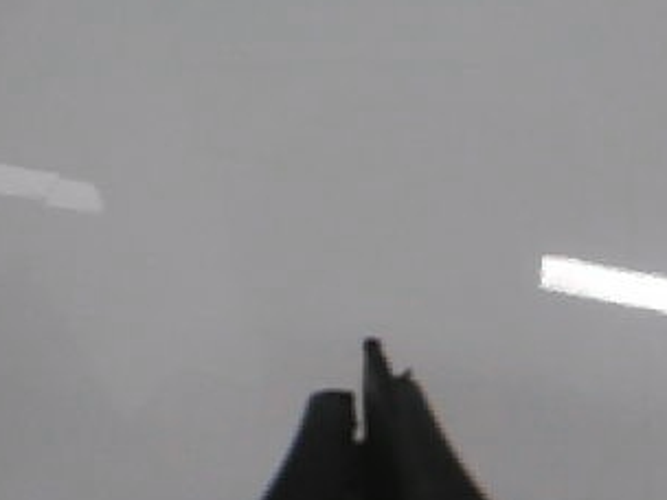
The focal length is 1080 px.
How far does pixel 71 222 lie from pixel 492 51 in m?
0.176

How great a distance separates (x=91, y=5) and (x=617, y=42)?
20.9cm

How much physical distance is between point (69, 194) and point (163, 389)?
88 mm

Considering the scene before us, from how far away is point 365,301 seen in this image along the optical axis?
388 mm

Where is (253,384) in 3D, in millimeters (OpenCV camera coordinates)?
(-29, 48, 395)

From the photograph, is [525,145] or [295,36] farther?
[295,36]

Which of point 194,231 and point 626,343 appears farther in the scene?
point 194,231

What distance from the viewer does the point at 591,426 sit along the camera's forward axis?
36.1cm

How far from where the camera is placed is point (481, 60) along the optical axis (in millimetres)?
389

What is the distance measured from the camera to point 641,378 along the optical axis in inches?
14.13

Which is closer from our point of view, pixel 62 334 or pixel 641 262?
pixel 641 262

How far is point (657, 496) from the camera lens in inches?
13.86

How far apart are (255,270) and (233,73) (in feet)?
0.256

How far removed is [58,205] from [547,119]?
0.193 m

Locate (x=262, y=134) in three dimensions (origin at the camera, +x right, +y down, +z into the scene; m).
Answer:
(-0.027, -0.044, 0.409)

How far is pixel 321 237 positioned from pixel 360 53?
0.071m

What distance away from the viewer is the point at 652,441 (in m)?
0.355

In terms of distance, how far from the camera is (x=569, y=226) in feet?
1.221

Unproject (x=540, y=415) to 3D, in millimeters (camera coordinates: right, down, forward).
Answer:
(69, 55, 365)

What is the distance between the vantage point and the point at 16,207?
43.4 centimetres

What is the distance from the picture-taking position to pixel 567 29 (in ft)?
1.253
